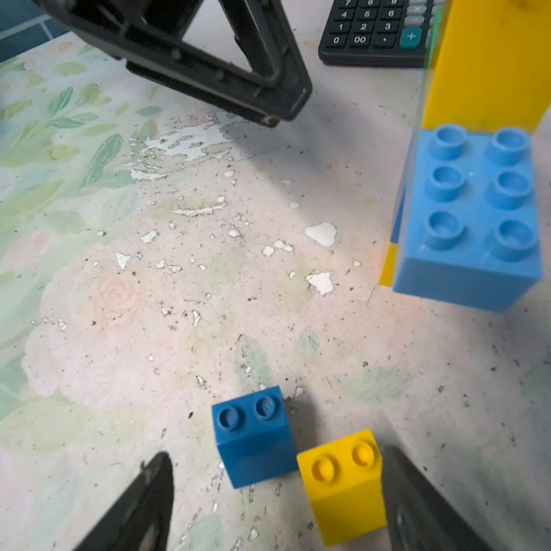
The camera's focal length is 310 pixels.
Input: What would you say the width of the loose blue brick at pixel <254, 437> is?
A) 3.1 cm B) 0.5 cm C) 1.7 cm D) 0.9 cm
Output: A)
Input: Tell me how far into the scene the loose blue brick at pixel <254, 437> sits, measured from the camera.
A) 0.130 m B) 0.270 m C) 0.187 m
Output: A)
